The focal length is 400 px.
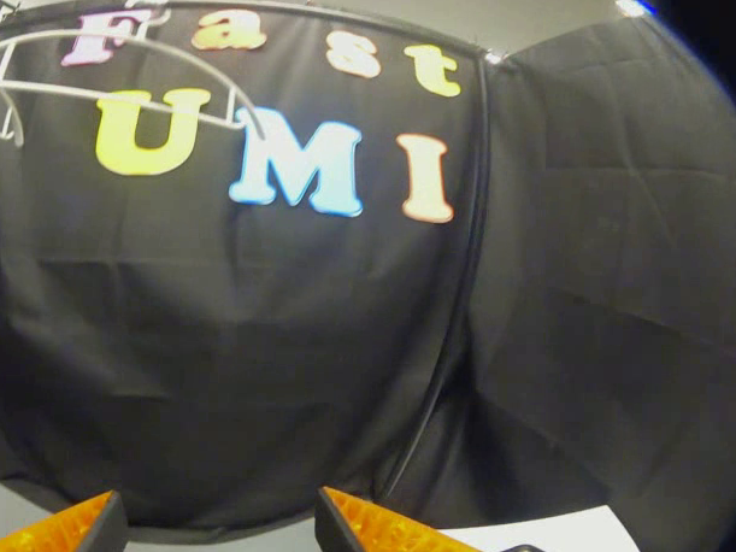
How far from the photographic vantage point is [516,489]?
913 mm

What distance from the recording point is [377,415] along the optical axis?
3.661 ft

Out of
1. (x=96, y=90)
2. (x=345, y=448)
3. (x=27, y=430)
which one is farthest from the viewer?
(x=345, y=448)

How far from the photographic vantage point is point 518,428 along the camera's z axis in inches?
35.44

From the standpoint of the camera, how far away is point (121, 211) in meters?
0.770

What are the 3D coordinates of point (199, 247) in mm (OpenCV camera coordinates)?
(-384, -81, 832)

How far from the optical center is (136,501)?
0.721 metres

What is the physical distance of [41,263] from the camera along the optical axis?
684mm

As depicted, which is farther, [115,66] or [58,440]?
[115,66]

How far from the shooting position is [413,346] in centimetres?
112.4

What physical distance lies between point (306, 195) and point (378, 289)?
32.3cm

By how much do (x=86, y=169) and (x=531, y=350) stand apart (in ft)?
3.916

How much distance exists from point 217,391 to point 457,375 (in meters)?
0.688

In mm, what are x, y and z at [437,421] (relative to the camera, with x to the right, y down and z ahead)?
(250, 492, 1137)

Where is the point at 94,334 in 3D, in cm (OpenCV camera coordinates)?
(-61.8, 14.4, 71.2)

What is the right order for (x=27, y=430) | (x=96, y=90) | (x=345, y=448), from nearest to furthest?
1. (x=27, y=430)
2. (x=96, y=90)
3. (x=345, y=448)

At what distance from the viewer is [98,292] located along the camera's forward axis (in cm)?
73.2

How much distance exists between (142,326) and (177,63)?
0.871 meters

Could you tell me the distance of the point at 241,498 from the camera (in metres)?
0.869

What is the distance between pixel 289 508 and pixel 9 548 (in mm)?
1150

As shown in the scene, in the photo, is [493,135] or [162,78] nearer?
[162,78]

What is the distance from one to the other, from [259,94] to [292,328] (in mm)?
727

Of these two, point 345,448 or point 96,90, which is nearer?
point 96,90
